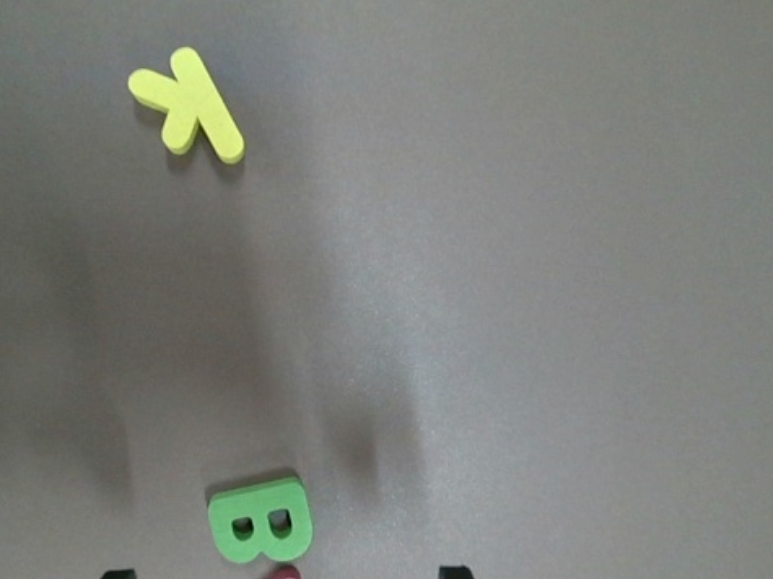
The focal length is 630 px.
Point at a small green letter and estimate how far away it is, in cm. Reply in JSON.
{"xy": [259, 518], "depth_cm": 19.6}
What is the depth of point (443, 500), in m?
0.21
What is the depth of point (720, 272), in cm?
21.1
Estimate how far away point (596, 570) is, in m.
0.22
